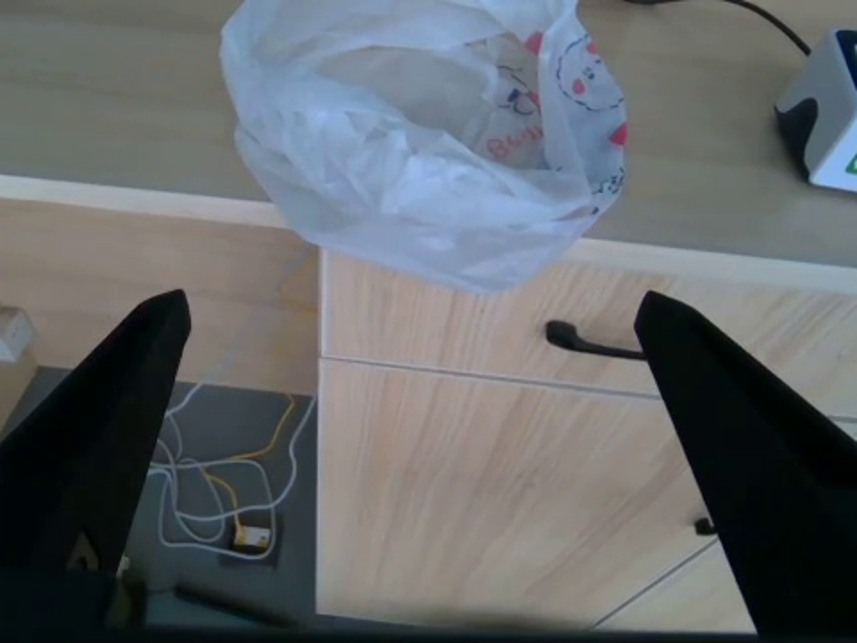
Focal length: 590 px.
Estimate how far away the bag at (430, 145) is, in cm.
37.8
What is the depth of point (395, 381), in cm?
48.2
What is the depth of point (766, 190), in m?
0.396
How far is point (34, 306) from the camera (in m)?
1.190
